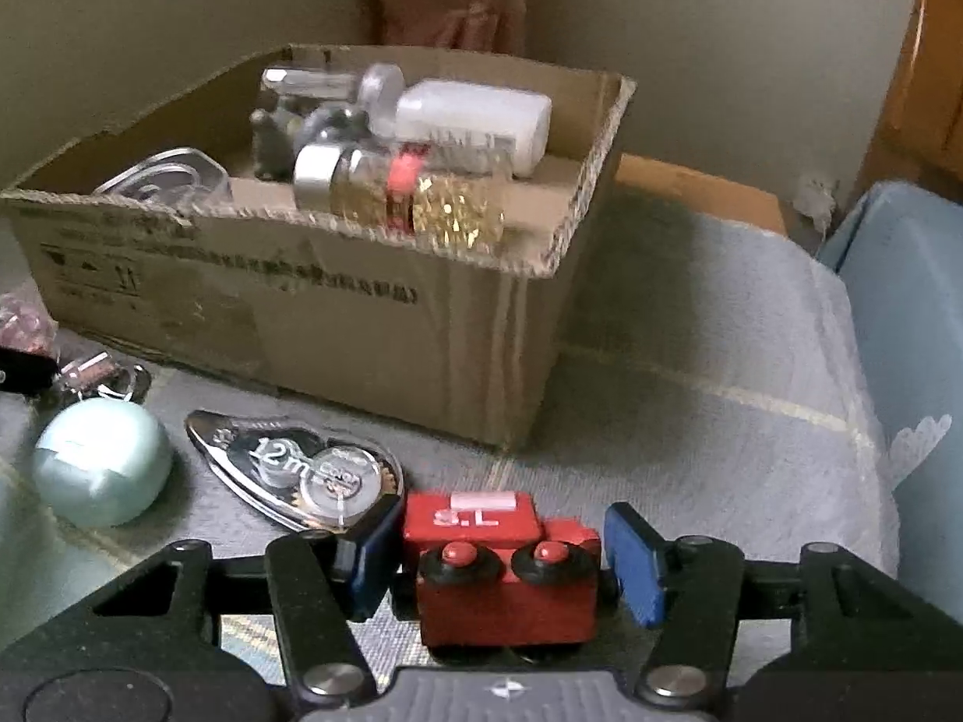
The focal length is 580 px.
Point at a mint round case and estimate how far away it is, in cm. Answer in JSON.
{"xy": [102, 466], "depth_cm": 15.6}
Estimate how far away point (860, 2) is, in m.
0.769
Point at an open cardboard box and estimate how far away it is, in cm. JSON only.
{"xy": [294, 310], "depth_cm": 17.6}
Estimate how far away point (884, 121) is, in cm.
78.1
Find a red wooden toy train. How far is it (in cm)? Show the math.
Position in the image: (507, 596)
Endpoints: (413, 572), (599, 569)
Span in pixels = √((599 − 413)² + (572 − 569)²) = 186 px
Actual span ≈ 3.8 cm
Depth = focal length × actual span / span in pixels = 580 × 3.8 / 186 = 11.8 cm
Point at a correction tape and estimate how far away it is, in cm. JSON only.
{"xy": [301, 461], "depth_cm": 18.1}
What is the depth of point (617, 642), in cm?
15.3
